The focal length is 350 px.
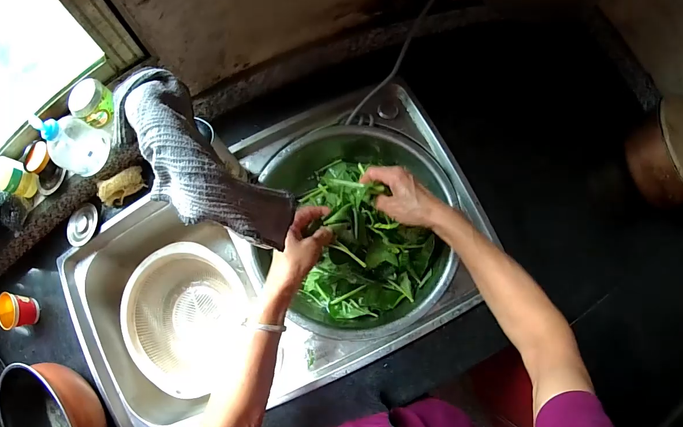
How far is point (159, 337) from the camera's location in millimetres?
666

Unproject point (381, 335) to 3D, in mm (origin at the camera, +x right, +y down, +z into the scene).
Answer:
(60, 185, 512)

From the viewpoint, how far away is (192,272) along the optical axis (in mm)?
711

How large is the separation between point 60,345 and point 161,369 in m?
0.229

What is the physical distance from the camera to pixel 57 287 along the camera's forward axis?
520 millimetres

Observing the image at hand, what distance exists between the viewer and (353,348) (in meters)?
0.510

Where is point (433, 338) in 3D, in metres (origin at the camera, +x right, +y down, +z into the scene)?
(0.142, 0.190, 0.506)

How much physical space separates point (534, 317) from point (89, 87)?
25.16 inches

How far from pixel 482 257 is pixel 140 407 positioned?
624 mm

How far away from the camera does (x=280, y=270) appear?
0.419 meters

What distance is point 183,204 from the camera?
0.703 ft

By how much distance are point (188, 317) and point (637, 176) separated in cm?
101.7

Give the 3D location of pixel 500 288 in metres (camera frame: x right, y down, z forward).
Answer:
(0.176, 0.080, 0.357)

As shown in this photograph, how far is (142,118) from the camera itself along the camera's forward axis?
0.653ft

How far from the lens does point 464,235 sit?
15.49 inches

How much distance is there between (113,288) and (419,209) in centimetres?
63.2

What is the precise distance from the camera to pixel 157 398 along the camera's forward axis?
0.538m
